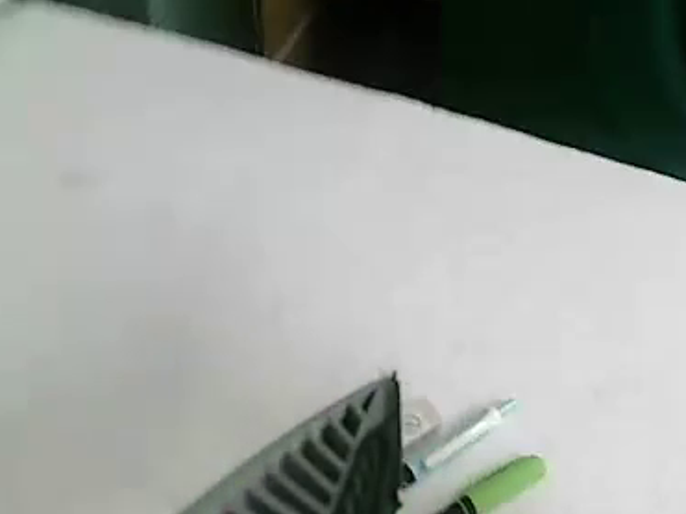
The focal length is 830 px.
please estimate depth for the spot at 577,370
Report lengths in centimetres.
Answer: Roughly 41.3 centimetres from the viewpoint.
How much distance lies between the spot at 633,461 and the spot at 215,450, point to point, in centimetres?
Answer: Straight line: 19.0 centimetres.
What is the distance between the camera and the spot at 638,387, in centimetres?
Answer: I'd estimate 40.9 centimetres.
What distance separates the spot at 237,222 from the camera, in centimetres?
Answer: Close to 46.4 centimetres.
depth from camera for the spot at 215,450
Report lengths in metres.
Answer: The camera is 0.374 metres from the spot at 215,450.
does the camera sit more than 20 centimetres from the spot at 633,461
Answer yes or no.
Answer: Yes
